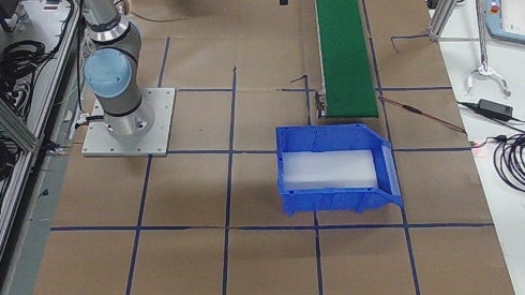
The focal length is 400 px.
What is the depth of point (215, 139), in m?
1.204
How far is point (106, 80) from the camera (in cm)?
101.9
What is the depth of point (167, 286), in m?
0.988
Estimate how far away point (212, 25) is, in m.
1.453
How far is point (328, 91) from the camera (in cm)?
119.2
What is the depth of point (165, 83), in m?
1.315
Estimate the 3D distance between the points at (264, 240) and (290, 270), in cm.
10.5
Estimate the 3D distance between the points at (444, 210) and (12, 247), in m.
1.889
